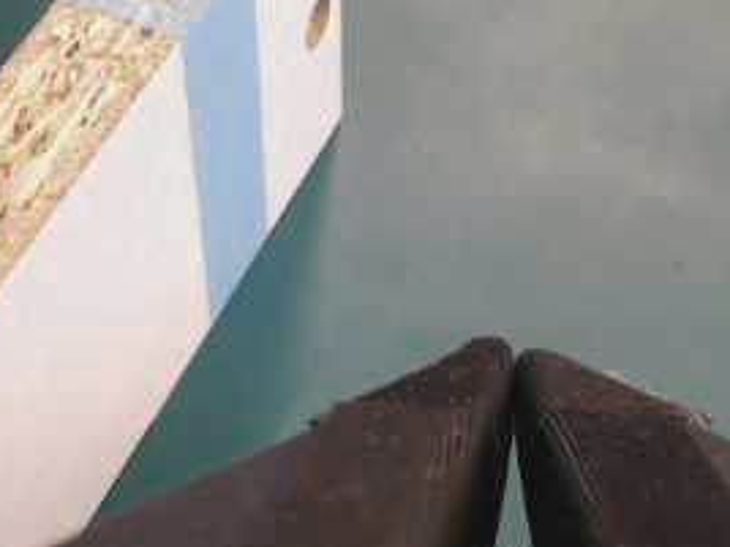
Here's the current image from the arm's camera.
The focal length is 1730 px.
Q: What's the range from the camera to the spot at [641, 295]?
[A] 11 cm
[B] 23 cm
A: [B] 23 cm
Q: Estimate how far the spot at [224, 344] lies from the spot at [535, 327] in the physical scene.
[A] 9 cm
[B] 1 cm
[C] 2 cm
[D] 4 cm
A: [D] 4 cm
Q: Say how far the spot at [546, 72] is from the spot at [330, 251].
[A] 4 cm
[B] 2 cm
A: [A] 4 cm
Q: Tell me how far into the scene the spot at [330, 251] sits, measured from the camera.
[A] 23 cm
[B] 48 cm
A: [A] 23 cm
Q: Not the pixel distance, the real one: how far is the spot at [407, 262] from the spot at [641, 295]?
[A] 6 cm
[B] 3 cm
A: [B] 3 cm
